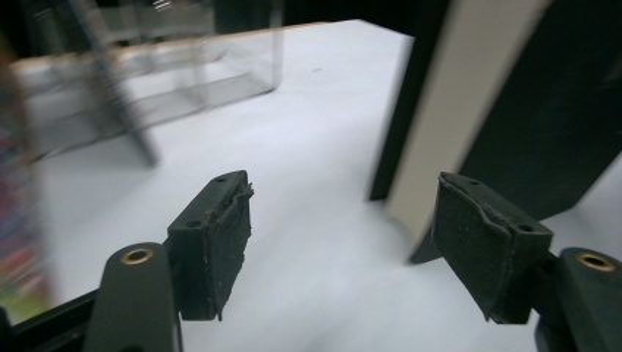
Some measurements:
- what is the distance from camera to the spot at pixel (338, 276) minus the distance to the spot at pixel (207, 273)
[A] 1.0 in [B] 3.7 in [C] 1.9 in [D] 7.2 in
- [B]
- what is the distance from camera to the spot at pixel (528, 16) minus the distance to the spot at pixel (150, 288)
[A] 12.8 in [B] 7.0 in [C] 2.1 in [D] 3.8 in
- [C]
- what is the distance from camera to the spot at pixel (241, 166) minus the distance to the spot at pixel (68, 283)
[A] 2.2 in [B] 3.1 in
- [B]
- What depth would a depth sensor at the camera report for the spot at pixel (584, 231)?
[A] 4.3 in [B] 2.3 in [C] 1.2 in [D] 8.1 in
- [D]
